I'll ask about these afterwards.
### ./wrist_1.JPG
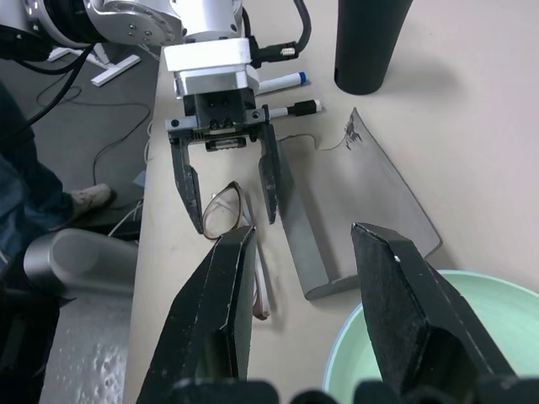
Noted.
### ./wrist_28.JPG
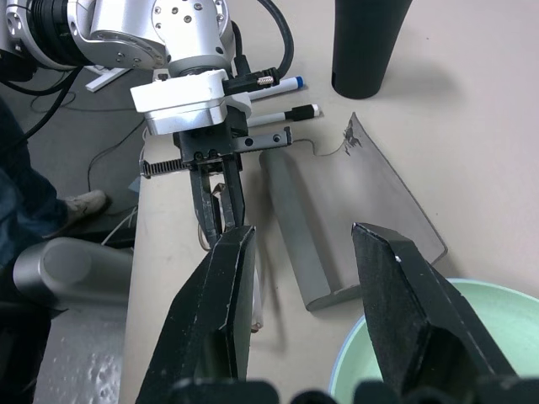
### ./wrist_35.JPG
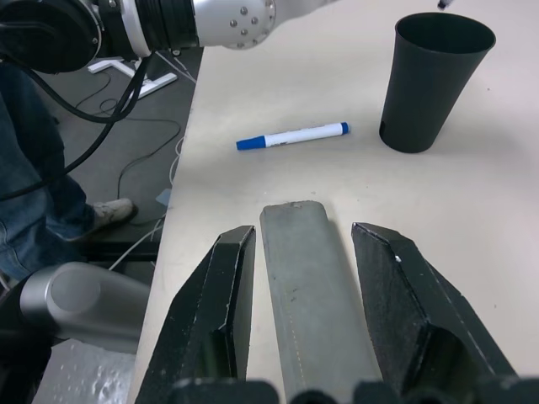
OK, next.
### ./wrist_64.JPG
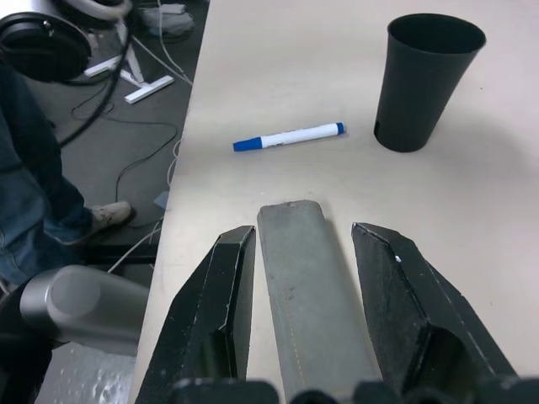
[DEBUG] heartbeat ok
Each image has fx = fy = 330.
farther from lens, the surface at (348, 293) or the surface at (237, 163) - the surface at (237, 163)
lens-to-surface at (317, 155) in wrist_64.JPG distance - 34.2 cm
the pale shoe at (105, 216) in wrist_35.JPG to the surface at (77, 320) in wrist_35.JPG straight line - 72.3 cm
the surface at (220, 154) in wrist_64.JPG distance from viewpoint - 35.5 cm
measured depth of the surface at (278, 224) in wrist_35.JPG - 27.4 cm
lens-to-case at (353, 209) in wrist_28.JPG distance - 28.8 cm
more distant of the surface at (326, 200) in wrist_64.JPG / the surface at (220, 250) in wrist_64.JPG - the surface at (326, 200) in wrist_64.JPG
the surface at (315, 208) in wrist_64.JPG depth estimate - 27.8 cm
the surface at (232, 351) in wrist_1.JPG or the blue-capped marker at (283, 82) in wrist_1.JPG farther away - the blue-capped marker at (283, 82) in wrist_1.JPG
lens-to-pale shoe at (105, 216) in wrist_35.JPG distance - 103.2 cm
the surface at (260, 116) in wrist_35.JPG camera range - 39.1 cm
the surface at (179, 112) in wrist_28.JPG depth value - 17.6 cm
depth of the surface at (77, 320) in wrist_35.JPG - 37.3 cm
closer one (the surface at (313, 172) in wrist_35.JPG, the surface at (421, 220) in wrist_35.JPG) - the surface at (421, 220) in wrist_35.JPG
